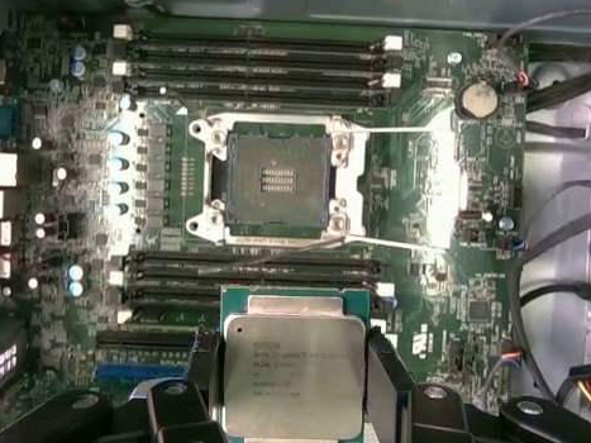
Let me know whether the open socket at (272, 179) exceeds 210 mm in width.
no

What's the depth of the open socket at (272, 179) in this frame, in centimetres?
roughly 28.8 cm

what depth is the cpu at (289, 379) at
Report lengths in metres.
roughly 0.150 m

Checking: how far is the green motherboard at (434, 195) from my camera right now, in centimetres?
roughly 29.1 cm

